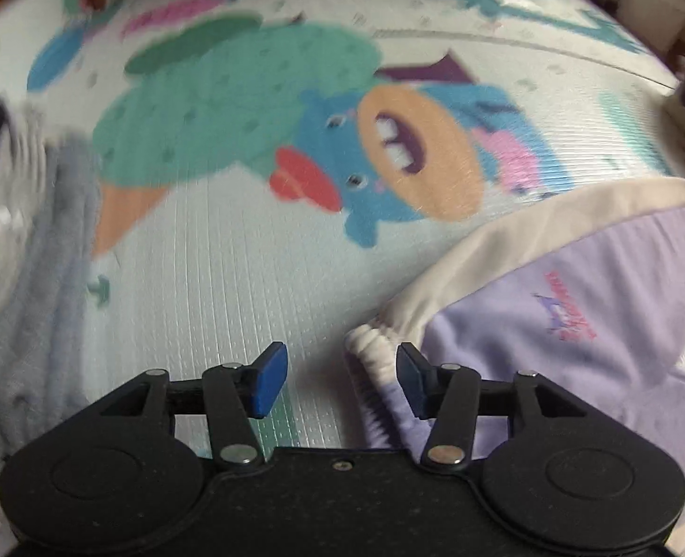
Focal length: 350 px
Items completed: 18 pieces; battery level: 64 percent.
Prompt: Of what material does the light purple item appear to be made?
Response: It appears to be made of soft fabric.

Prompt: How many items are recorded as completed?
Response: 18 pieces

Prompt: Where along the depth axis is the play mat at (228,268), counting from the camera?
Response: 23.4 centimeters.

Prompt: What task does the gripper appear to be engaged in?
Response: It appears to be handling clothing, possibly to fold or pick up a garment.

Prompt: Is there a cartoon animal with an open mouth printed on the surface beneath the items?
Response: Yes, there is.

